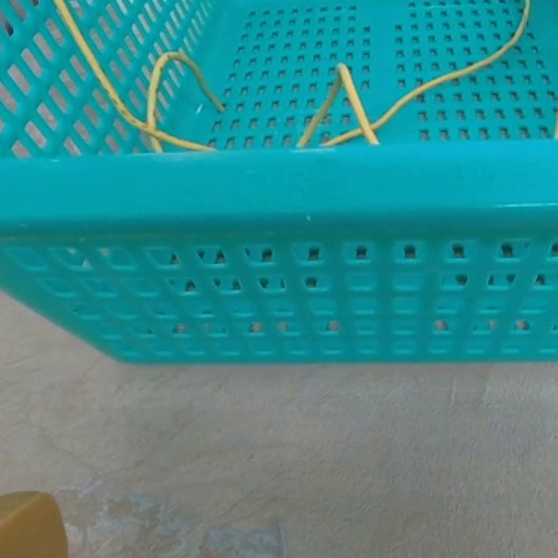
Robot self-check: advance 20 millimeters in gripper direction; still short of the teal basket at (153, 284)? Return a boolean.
True
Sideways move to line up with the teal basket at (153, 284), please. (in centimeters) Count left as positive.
4.5
